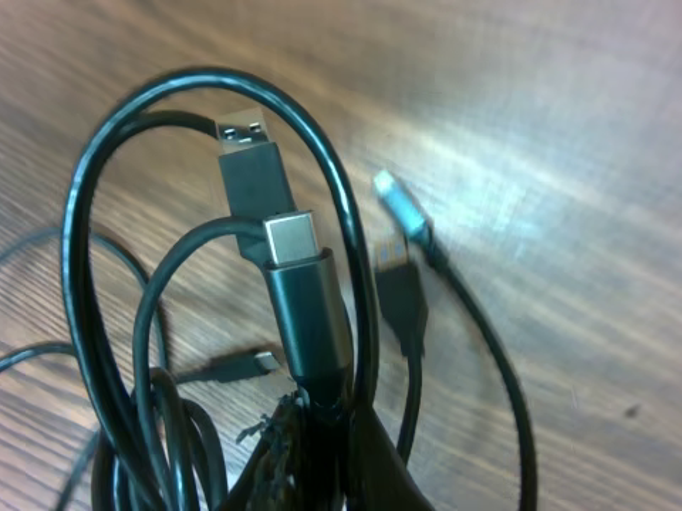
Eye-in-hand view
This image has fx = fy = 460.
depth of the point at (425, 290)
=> Approx. 18.1 cm
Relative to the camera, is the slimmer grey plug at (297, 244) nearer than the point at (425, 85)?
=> Yes
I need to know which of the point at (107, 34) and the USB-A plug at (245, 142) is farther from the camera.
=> The point at (107, 34)
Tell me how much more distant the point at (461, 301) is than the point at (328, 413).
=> Approx. 9.6 cm
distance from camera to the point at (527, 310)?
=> Approx. 17.4 cm
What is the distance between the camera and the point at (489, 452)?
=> Approx. 17.5 cm
